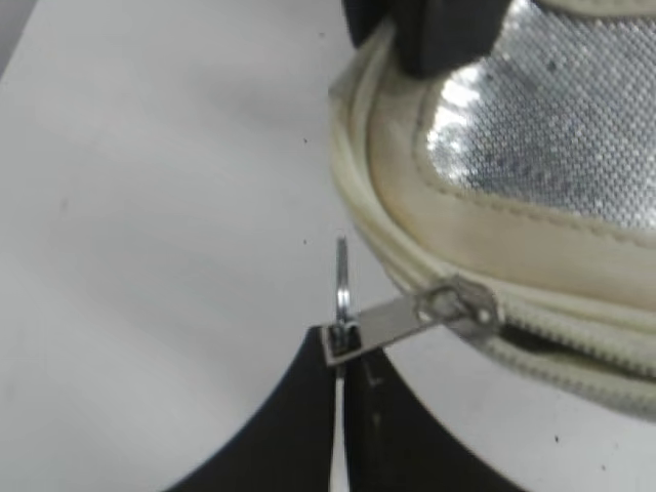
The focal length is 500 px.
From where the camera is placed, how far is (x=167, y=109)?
27.0cm

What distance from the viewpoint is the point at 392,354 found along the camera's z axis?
0.224 meters

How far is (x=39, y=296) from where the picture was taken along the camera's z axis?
279mm

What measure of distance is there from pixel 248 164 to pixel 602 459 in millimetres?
199

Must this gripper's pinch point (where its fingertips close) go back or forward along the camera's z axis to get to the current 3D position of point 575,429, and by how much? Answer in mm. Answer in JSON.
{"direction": "forward", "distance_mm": 82}

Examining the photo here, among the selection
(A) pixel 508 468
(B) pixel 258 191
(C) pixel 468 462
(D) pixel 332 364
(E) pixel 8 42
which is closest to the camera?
(C) pixel 468 462

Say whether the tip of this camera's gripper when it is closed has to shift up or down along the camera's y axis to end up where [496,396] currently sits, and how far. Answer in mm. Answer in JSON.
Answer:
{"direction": "down", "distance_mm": 34}

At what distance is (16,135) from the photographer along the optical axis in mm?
296

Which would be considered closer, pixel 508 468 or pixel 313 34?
pixel 508 468

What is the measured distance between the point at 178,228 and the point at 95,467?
0.128m

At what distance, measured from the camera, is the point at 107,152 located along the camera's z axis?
0.278 metres

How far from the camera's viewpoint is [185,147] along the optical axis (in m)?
0.265

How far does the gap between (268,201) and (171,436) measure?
0.124m

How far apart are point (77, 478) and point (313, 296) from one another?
6.16 inches

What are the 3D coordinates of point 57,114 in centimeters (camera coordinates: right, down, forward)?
(-15.4, -6.6, 29.0)

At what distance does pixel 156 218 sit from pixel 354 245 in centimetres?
10.7

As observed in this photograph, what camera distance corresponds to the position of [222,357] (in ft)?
0.805

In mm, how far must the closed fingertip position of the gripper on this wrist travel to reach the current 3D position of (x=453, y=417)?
116

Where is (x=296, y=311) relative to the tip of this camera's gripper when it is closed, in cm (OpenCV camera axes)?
(-1.8, 0.3, 11.8)

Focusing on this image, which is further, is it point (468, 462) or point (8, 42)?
point (8, 42)

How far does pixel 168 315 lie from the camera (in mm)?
256

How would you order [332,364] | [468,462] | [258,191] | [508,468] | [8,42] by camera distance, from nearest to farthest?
[468,462] → [332,364] → [508,468] → [258,191] → [8,42]

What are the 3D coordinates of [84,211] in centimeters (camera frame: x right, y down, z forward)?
(-13.3, -1.0, 27.7)

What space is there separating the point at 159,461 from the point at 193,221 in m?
0.119

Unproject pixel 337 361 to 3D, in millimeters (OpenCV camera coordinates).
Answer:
(2, 26, 101)

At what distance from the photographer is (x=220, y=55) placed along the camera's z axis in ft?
0.870
